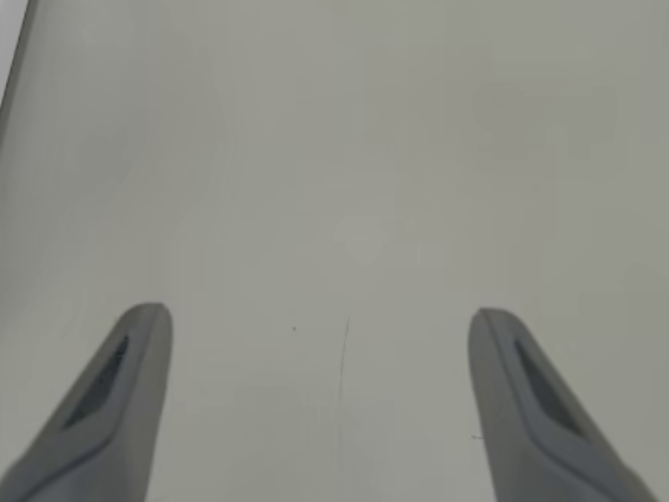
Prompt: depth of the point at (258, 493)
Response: 36.7 cm

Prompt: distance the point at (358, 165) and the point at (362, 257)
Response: 7.0 cm

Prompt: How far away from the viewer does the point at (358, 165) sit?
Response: 47.9 cm

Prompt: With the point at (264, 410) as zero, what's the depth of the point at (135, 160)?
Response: 9.7 cm

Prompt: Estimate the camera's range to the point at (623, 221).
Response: 45.1 cm

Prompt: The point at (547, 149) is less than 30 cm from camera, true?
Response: no

